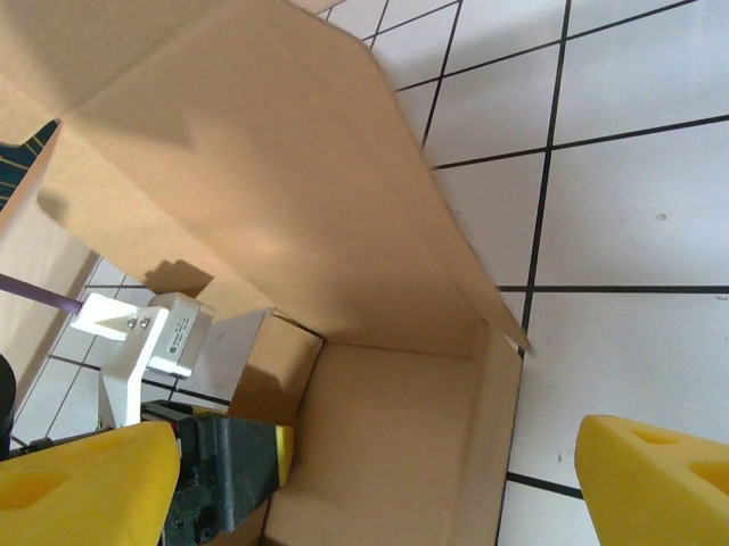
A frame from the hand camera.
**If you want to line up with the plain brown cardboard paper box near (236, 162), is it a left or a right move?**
left

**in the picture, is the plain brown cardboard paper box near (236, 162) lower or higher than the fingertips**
higher

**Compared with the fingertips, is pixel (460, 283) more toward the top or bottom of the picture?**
top

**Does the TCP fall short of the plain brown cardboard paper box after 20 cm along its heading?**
no

